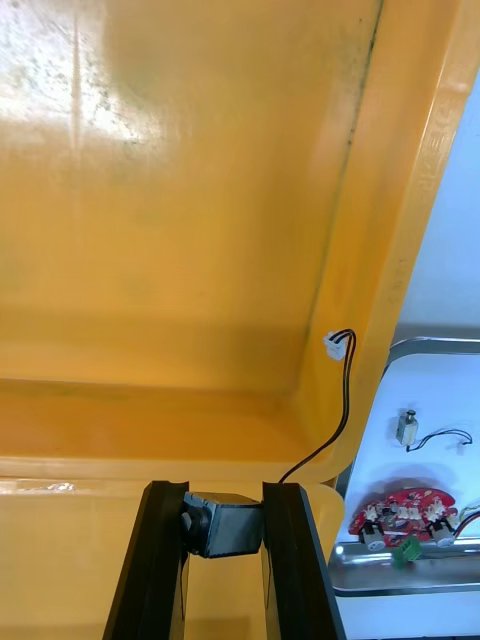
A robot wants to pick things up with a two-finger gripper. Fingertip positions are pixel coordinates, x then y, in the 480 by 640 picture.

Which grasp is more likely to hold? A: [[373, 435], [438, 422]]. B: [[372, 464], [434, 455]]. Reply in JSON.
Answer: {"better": "A", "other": "misses"}

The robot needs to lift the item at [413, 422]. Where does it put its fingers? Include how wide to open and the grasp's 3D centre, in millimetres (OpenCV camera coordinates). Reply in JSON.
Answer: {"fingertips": [[385, 431], [425, 428]], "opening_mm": 34, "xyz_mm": [139, 95, 309]}

